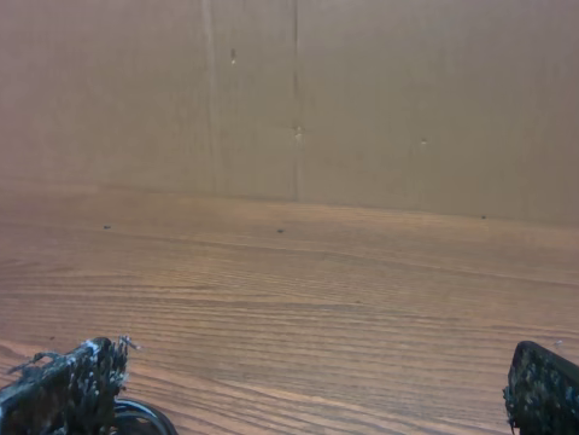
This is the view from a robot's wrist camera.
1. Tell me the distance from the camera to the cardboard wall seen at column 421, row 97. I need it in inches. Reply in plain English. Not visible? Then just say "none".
Around 21 inches.
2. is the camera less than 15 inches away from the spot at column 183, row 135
no
